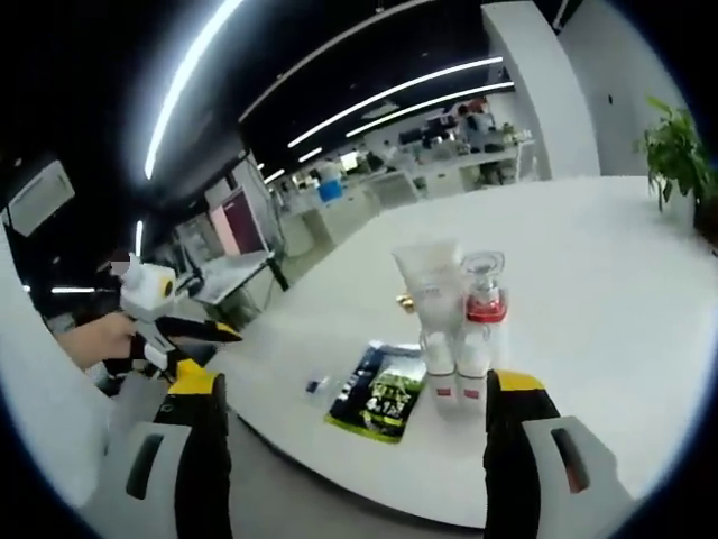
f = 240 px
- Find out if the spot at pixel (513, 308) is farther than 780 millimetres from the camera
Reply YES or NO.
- NO
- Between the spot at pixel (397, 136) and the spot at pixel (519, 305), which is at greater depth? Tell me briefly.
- It would be the spot at pixel (397, 136).
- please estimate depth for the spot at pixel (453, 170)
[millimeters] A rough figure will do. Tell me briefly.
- I'd estimate 2085 millimetres.
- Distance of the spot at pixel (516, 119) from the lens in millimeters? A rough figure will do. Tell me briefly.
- That's 2912 millimetres.
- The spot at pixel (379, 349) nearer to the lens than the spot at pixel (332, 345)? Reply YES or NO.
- YES
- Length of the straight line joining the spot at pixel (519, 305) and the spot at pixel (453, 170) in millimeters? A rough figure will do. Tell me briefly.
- I get 2188 millimetres.
